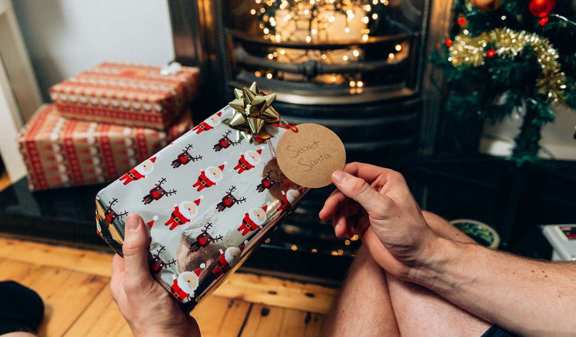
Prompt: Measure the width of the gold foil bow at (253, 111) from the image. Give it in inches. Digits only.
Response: 2.4

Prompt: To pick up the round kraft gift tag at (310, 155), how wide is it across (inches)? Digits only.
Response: 2.9

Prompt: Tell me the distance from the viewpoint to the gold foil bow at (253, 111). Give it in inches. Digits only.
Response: 18.7

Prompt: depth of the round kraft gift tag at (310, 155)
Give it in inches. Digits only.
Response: 17.9

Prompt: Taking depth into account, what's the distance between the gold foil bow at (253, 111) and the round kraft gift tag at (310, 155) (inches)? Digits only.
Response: 3.2

